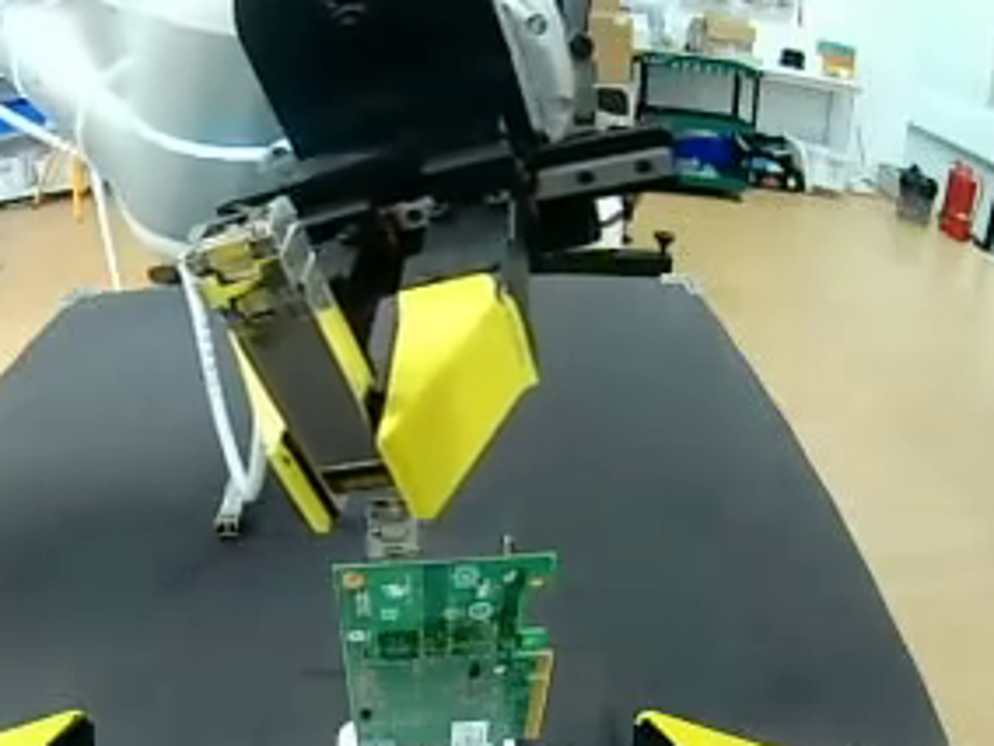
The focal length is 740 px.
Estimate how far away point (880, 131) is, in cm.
347.9
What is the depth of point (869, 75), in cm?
328.5
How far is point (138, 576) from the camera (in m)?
0.42
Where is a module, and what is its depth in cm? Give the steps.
Position in the image: (449, 674)
Edges: (347, 681), (550, 668)
Apparent size = √((550 - 347)² + (681 - 668)²) = 203 px
True size ≈ 6.7 cm
Depth = focal length · true size / apparent size = 740 · 6.7 / 203 = 24.4 cm
